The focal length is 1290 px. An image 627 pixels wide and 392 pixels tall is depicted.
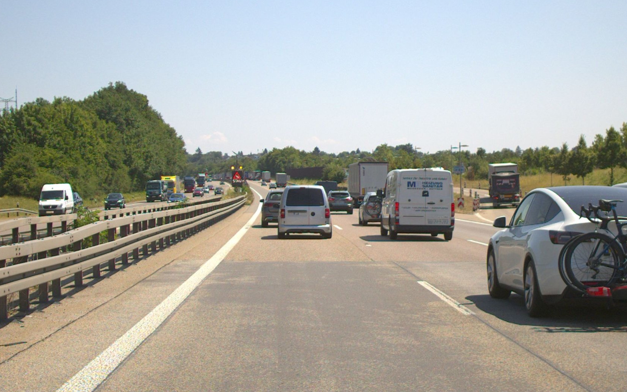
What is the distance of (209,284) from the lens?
21.0 metres

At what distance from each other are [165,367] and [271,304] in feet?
20.6

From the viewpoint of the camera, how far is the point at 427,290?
19.5m

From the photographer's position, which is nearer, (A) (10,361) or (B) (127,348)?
(A) (10,361)

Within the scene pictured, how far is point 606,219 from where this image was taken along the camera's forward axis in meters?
14.4

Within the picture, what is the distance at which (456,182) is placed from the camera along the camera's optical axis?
40.1 metres

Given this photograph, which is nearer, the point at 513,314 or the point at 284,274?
the point at 513,314

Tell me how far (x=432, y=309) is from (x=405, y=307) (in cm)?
43

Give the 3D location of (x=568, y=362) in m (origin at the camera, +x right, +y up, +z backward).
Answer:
(2.26, -1.46, -11.50)

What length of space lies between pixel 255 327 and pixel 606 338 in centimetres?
379

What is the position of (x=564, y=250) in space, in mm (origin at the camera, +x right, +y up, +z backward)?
(2827, -613, -14629)

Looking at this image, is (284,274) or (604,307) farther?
(284,274)

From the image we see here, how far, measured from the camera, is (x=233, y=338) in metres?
13.4

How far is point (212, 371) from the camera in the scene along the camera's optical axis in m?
10.7

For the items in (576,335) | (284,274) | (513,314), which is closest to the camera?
(576,335)

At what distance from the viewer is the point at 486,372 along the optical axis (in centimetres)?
1084

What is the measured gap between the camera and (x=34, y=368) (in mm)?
11194

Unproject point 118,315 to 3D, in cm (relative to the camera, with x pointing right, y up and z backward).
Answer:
(-243, -147, -1605)

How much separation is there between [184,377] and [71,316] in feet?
19.5

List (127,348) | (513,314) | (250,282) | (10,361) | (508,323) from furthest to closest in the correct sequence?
(250,282)
(513,314)
(508,323)
(127,348)
(10,361)

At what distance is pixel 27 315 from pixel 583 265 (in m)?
6.81

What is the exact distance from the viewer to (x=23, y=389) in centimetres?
1004

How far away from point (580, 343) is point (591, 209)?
7.19ft
